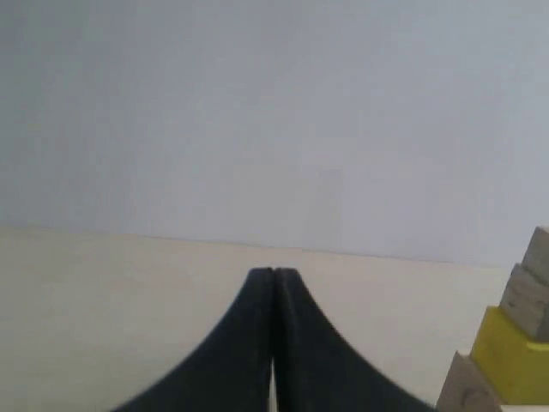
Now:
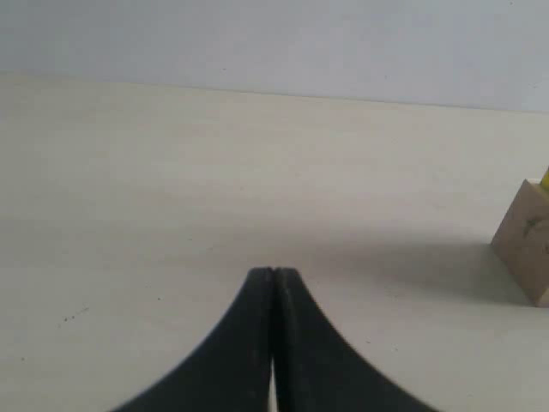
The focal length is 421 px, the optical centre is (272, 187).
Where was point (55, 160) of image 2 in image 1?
[17, 325]
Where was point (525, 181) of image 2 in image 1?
[456, 353]
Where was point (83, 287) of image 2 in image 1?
out of view
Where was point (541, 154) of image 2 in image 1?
[478, 311]
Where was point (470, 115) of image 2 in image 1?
[414, 268]
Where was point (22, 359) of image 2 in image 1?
out of view
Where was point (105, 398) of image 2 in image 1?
out of view
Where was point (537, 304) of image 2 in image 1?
out of view
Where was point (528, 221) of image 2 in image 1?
[462, 396]
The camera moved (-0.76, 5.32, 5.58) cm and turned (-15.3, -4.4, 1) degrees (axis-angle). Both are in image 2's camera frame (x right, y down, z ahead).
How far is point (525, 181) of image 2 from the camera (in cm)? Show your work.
In image 1: (456, 353)
Lens distortion: small
Without the rotation = (456, 353) rotated by (15.3, 4.4, -1) degrees = (484, 233)
Disparity in y = 233 - 181 = 52 px
Pixels from centre = 233 - 187 = 46 px
Depth = (focal length × move down - pixels from centre × move ahead) / disparity = (421 × 5.32 - 46 × 5.58) / 52 = (2239.72 - 256.68) / 52 = 1983.04 / 52 = 38.1 cm
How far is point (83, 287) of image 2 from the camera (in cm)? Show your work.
In image 1: out of view, so can't triangulate
Depth ≈ 32.7 cm
